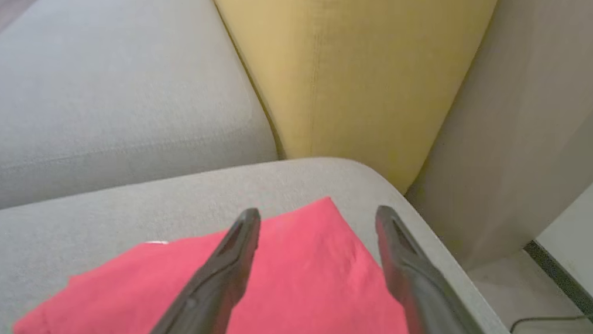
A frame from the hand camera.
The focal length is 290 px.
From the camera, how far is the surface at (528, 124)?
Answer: 42.7 centimeters, roughly.
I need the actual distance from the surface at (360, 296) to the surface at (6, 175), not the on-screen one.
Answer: 47.9 centimeters
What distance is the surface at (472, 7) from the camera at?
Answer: The surface at (472, 7) sits about 39.3 centimeters away.
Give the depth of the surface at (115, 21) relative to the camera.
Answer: The depth is 70.6 centimeters.
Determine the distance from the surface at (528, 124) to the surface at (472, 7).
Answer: Approximately 19.7 centimeters.
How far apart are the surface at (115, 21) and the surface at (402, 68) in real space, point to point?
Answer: Looks like 66.4 centimeters.
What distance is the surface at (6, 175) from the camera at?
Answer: Its depth is about 38.8 centimeters.
